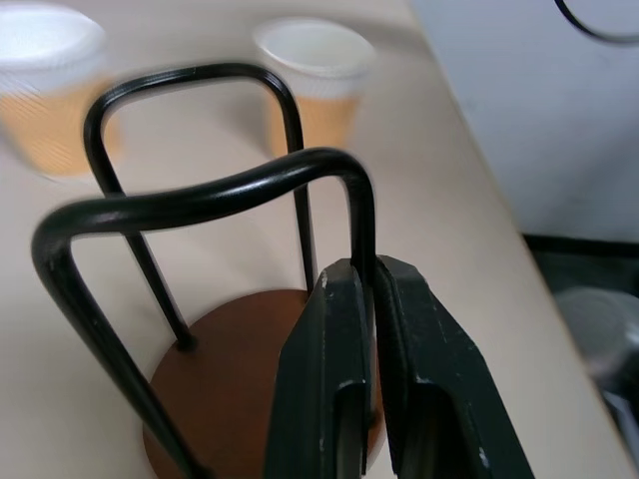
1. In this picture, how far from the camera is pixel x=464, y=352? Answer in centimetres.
6.4 centimetres
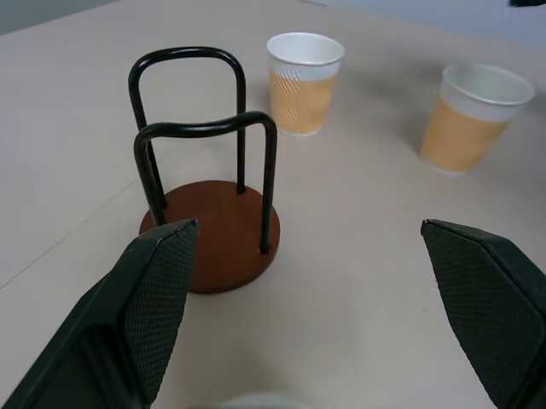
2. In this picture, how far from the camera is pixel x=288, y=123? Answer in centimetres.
34.9 centimetres
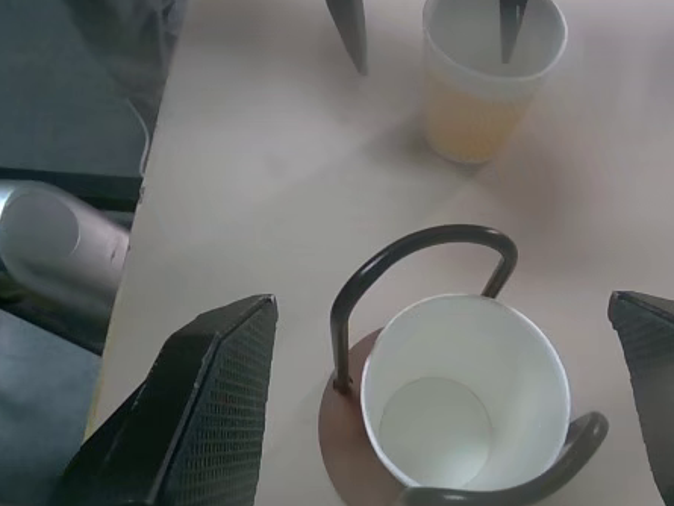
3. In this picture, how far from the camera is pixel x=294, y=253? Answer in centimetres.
33.3 centimetres
